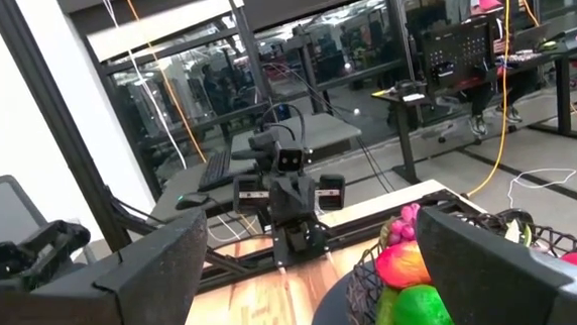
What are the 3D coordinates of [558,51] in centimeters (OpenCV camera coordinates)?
(186.6, -76.4, 225.9)

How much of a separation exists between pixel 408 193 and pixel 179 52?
3230 mm

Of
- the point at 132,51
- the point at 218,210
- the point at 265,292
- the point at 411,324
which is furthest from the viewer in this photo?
the point at 132,51

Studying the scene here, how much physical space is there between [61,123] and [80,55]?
3205mm

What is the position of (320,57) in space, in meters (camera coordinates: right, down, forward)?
(0.346, -1.149, 3.574)

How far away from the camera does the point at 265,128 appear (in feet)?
2.012

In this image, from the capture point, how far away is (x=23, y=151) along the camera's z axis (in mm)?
2292

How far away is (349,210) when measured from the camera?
874 millimetres

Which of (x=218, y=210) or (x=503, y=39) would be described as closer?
(x=218, y=210)

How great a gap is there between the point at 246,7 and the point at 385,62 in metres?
1.613

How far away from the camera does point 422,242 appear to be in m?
0.102

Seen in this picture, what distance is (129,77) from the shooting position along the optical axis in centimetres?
346.8

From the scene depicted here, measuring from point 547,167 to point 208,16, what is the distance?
3281 millimetres

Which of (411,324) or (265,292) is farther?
(265,292)

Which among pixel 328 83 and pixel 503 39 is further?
pixel 328 83

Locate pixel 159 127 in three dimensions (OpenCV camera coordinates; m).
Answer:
(-1.436, -0.388, 3.634)

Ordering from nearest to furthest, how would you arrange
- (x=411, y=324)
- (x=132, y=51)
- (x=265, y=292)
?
(x=411, y=324) < (x=265, y=292) < (x=132, y=51)

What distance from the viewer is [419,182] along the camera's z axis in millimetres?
2736

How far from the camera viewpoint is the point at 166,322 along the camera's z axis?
0.077 meters

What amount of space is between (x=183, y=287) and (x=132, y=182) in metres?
3.754

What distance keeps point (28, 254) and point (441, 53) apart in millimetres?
2327

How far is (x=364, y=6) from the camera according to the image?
3489 mm

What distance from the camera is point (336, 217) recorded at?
2.825ft
